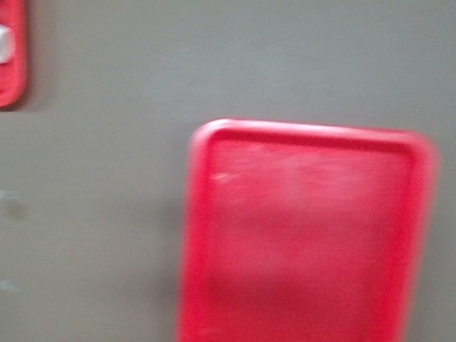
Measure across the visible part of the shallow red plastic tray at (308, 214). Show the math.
Actual size ≈ 27.0 cm
Edge pixels: (183, 253), (414, 270)
Apparent size = sqrt((414 - 183)^2 + (270 - 253)^2) = 232 px
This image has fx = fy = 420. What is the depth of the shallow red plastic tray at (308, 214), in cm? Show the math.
Distance from the camera = focal length * actual size / apparent size = 420 * 27.0 / 232 = 48.9 cm
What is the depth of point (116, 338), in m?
0.584
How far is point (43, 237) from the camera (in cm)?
57.1
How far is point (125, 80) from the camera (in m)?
0.509
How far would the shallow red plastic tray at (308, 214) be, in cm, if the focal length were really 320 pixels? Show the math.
Distance from the camera = focal length * actual size / apparent size = 320 * 27.0 / 232 = 37.2 cm
